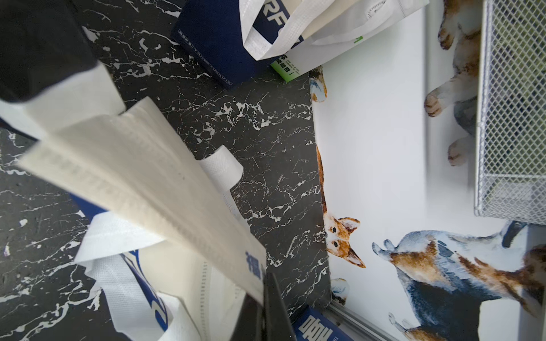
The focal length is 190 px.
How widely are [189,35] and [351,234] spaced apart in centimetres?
58.5

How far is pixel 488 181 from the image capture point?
24.9cm

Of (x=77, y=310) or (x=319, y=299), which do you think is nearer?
(x=77, y=310)

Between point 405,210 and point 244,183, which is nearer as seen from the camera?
point 244,183

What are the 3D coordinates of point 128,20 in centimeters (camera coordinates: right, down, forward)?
(-19.4, -20.2, 27.0)

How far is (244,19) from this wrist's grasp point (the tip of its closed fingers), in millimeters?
227

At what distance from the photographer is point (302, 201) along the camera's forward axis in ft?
1.72

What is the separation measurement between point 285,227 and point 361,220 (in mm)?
220

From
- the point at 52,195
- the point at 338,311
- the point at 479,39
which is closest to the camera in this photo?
the point at 52,195

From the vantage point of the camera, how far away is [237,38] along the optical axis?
0.25 m

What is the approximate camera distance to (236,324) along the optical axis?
66mm

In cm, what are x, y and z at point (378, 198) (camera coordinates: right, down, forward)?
(28.8, 6.1, 48.3)

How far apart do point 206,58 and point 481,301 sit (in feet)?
2.20

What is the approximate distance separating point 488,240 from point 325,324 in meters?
0.39

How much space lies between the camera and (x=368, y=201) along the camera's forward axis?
504mm

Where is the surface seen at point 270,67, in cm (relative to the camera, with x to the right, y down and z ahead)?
(1.2, -22.3, 43.3)

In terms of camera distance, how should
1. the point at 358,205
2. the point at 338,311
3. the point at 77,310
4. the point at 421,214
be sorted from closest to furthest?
the point at 77,310, the point at 421,214, the point at 358,205, the point at 338,311

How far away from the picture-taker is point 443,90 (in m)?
0.35

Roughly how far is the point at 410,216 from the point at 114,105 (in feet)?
1.80

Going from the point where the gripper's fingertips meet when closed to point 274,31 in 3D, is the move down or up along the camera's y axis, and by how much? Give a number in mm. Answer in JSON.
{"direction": "up", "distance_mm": 203}

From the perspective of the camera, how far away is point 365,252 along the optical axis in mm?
544

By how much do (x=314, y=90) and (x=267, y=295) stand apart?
55.5 cm

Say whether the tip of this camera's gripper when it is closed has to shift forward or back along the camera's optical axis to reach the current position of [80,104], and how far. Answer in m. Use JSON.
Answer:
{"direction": "back", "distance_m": 0.031}

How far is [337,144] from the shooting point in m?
0.53

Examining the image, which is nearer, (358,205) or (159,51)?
(159,51)

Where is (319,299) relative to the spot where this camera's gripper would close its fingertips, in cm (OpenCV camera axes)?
(17.1, 32.0, 50.2)

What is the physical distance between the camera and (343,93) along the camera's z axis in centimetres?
48.8
